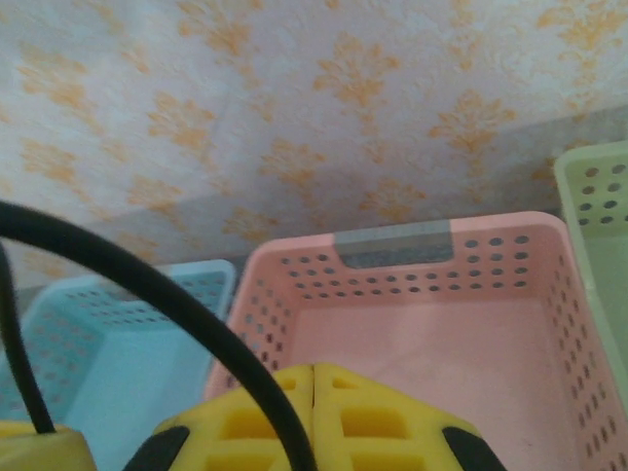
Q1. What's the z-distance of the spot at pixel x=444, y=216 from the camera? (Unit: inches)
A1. Looks like 14.3 inches.

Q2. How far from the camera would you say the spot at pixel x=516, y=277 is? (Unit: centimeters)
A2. Approximately 27.5 centimeters.

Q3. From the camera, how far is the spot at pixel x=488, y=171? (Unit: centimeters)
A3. About 32.2 centimeters.

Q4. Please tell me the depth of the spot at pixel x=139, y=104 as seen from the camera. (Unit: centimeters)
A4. Around 30.5 centimeters.

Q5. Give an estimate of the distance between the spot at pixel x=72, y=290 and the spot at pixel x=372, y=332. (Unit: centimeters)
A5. My estimate is 26.9 centimeters.

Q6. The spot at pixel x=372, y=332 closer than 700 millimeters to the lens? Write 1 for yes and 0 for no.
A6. 1

